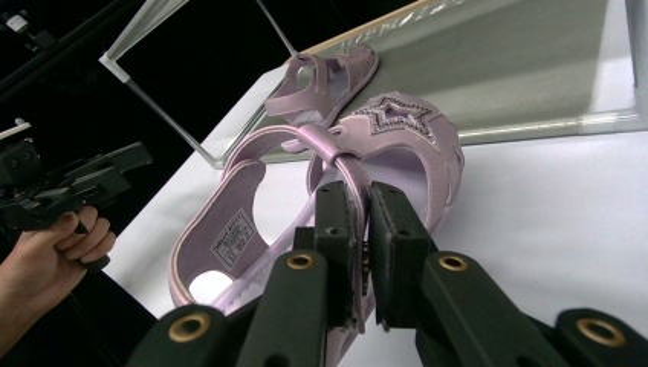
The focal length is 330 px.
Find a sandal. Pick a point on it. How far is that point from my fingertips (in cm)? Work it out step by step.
Where the fingertips would meet: pixel (349, 202), depth: about 11.2 cm
Sandal: pixel (311, 104), depth: about 33.9 cm
Forward = object depth - fingertip depth = 33.9 - 11.2 = 22.7 cm
Right of the fingertips: about -2.2 cm
Down from the fingertips: about -8.7 cm
Total distance = sqrt(forward^2 + right^2 + down^2) = sqrt(22.7^2 + (-2.2)^2 + (-8.7)^2) = 24.4 cm
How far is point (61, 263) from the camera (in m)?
0.366
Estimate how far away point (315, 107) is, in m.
0.344
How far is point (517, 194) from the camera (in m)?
0.187
